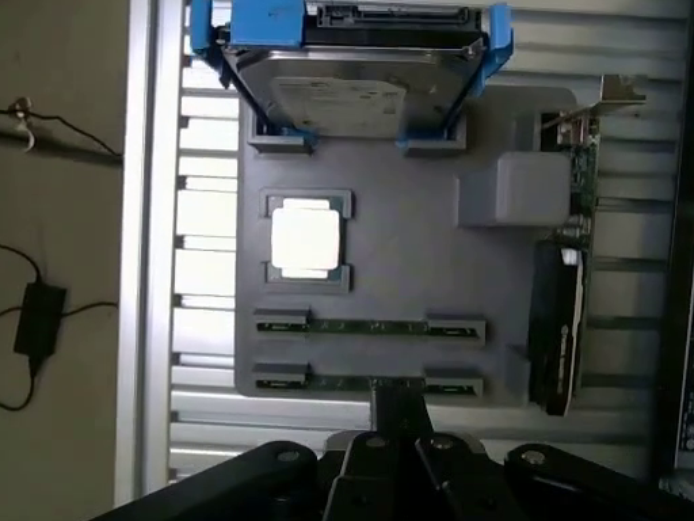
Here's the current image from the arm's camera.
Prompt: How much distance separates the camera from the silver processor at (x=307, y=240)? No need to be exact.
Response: 0.33 m

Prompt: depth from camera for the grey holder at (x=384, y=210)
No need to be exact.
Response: 0.34 m

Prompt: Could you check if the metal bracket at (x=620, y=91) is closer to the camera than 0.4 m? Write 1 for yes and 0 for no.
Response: 1

